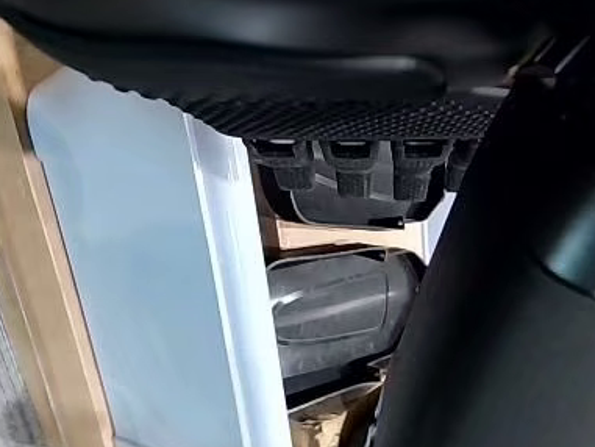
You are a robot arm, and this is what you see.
The spot at <463, 385> and the spot at <92, 375>: distance (inches)?
Approximately 23.3 inches.
The spot at <7, 111> and the spot at <28, 213>: distance (inches)?
Approximately 3.9 inches.
The spot at <300, 407> and the spot at <405, 160>: distance (inches)?
Approximately 13.9 inches.
The spot at <92, 375> or the spot at <463, 385>, farther from camera?
Looks like the spot at <92, 375>.
Relative to the camera, is the spot at <405, 160> farther off than the spot at <28, 213>?
No.
